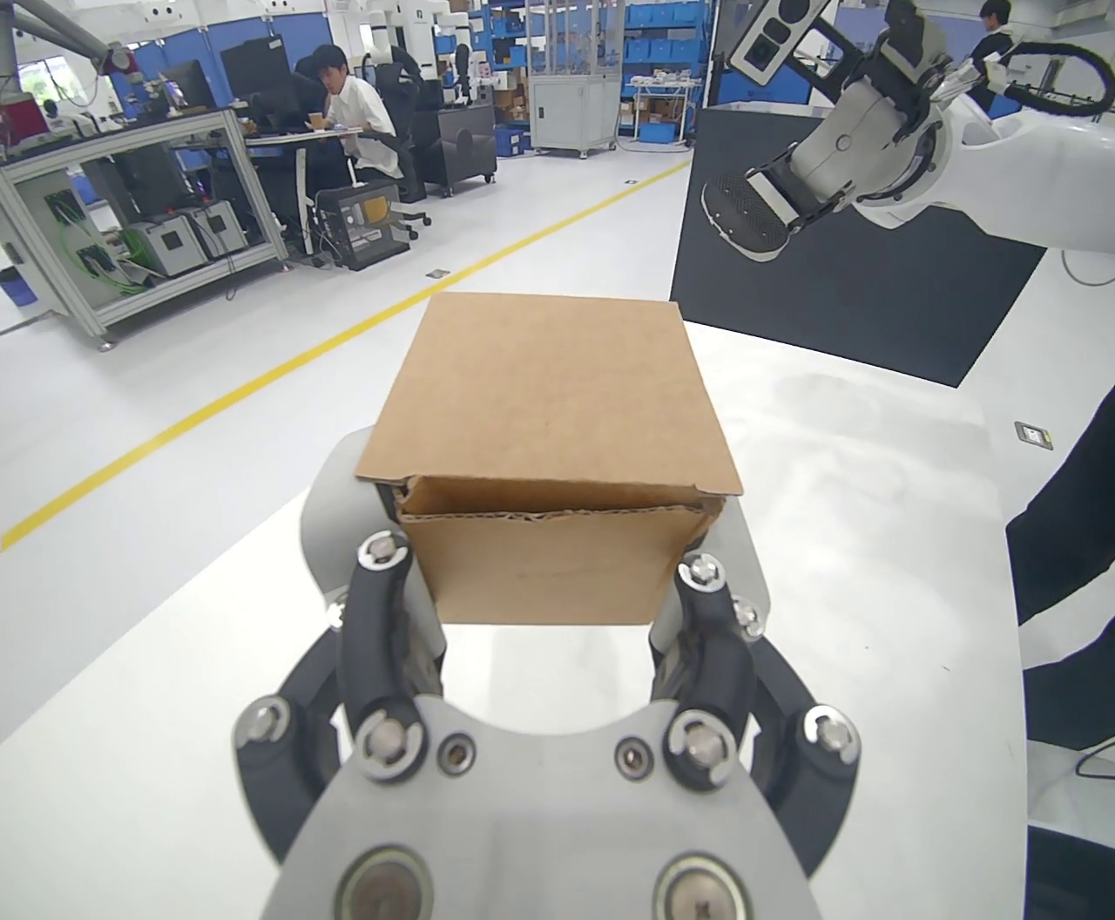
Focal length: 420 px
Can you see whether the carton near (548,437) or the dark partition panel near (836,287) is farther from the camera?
The dark partition panel lies farther out.

